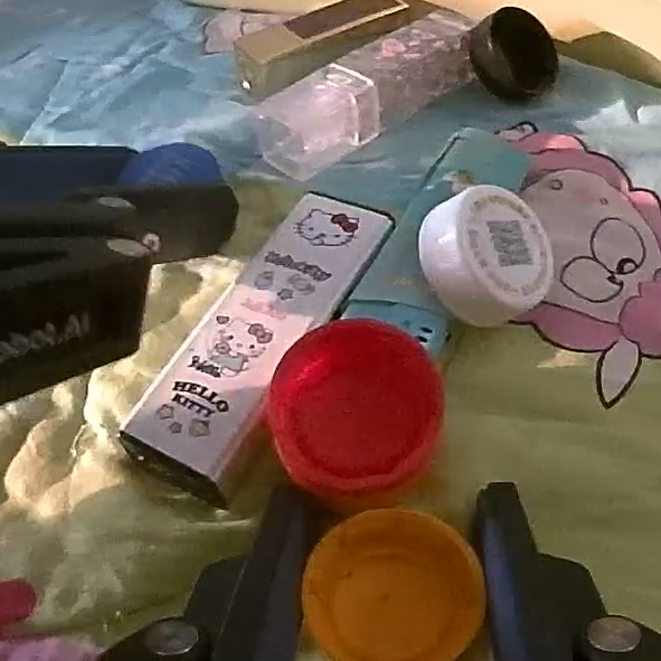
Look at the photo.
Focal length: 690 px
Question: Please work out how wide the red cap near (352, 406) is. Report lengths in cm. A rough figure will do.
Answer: Probably around 3 cm.

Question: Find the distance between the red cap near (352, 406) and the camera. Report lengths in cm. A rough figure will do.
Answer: Its depth is about 12 cm.

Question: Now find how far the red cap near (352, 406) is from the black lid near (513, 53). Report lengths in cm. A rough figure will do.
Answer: It's about 14 cm.

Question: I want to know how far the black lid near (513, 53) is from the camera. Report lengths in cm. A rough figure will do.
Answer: Around 20 cm.

